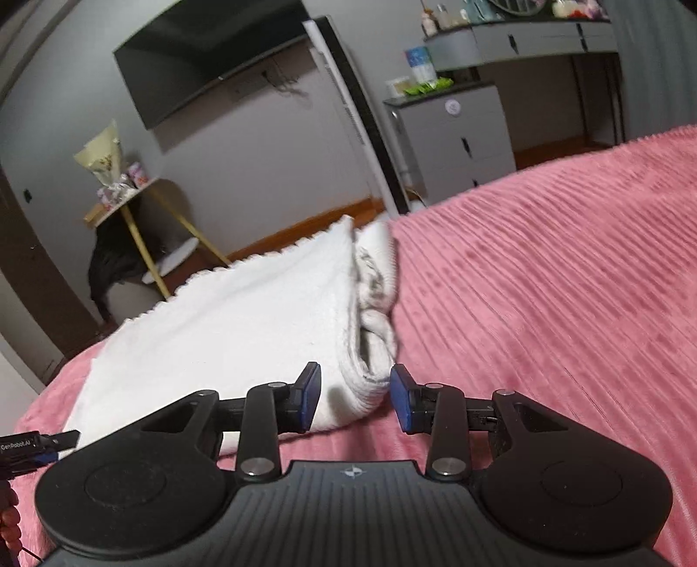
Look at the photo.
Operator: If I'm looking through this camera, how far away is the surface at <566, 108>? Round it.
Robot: 127 cm
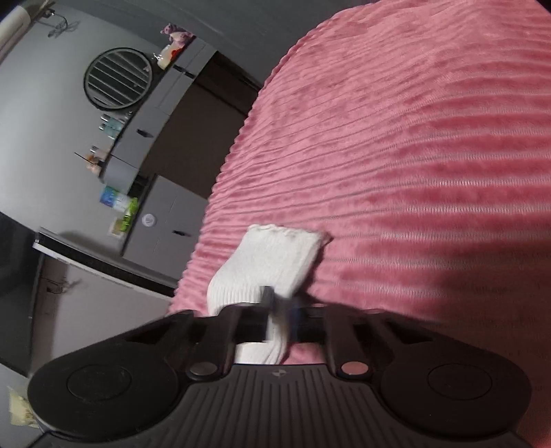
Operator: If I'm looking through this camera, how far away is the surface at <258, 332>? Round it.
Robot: 9 cm
